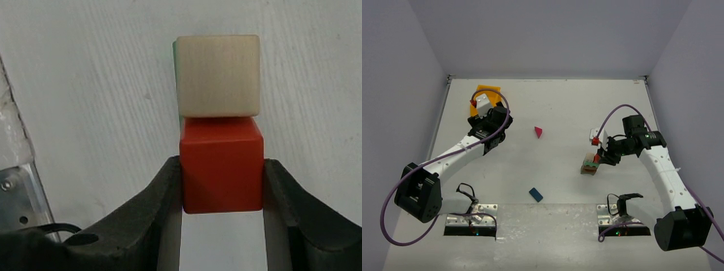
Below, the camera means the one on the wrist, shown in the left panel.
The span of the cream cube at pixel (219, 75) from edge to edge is 0.03m.
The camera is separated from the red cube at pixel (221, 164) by 0.13m.
